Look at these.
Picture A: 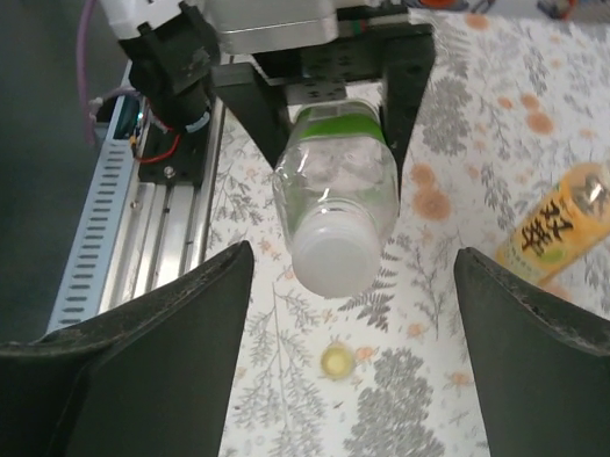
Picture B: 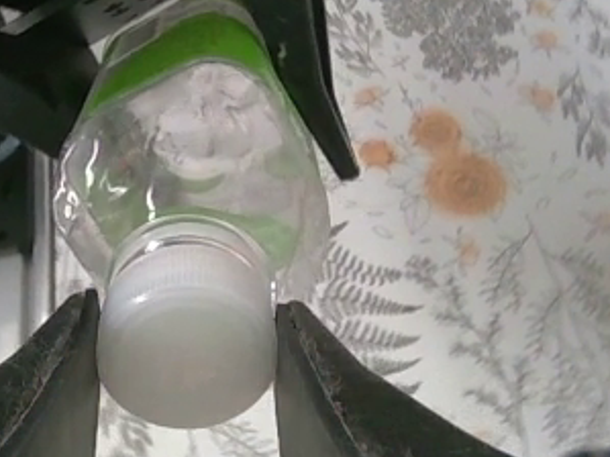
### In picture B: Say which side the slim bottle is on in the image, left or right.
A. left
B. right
A.

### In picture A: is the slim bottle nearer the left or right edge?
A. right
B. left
A.

